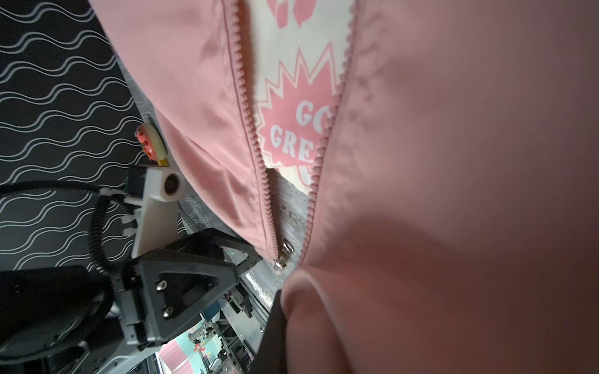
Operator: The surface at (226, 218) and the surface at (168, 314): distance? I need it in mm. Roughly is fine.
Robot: Approximately 88mm.
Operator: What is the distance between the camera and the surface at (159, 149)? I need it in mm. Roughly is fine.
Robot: About 387mm.
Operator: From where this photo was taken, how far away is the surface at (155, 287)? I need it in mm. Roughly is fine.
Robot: I'd estimate 168mm.
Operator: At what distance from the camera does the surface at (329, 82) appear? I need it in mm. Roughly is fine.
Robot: The surface at (329, 82) sits about 74mm away.
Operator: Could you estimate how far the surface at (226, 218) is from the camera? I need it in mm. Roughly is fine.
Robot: That's 166mm.
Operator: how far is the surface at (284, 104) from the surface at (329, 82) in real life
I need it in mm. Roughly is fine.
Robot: That's roughly 25mm.
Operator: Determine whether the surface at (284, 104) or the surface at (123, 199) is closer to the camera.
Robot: The surface at (284, 104) sits closer.
